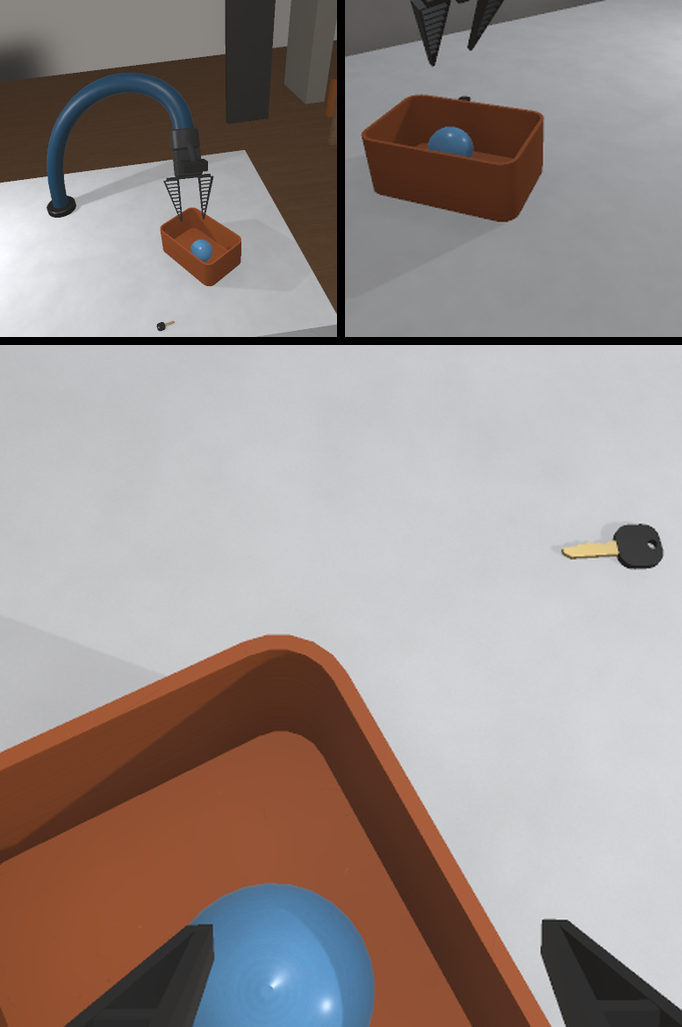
What's the range from the camera to the spot at pixel (417, 902)? Tell me briefly.
Maybe 24.3 centimetres.
please estimate depth for the spot at pixel (12, 605)
Tell me briefly.
Looks like 29.5 centimetres.
How far into the scene is the key seen at (624, 548), counting from the camera? Answer in a sentence.
The camera is 31.5 centimetres from the key seen at (624, 548).
